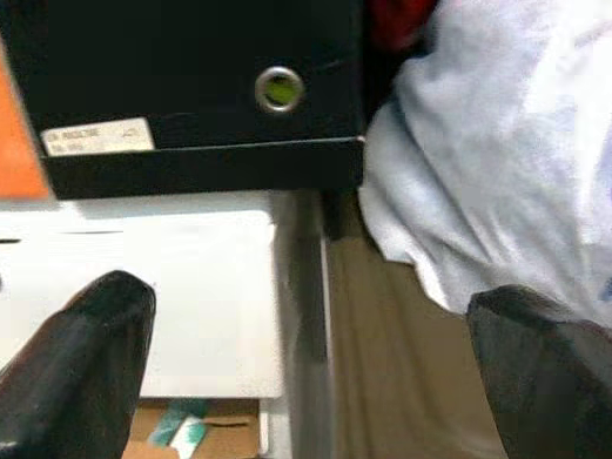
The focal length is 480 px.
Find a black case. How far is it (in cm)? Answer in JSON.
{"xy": [193, 81], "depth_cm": 25.1}
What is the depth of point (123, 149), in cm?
27.9
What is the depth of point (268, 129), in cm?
26.4
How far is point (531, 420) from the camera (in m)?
0.078
